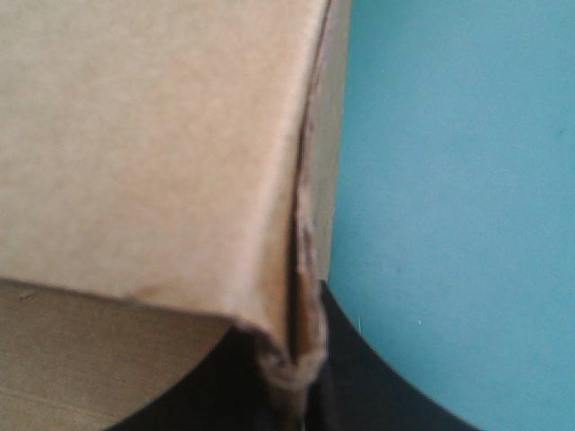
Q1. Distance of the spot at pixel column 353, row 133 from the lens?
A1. 273 mm

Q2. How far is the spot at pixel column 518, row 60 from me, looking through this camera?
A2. 272 mm

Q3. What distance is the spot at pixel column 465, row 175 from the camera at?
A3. 258 mm

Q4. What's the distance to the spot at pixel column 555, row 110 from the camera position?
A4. 261 mm

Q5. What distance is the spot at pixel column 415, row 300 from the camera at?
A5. 243 mm

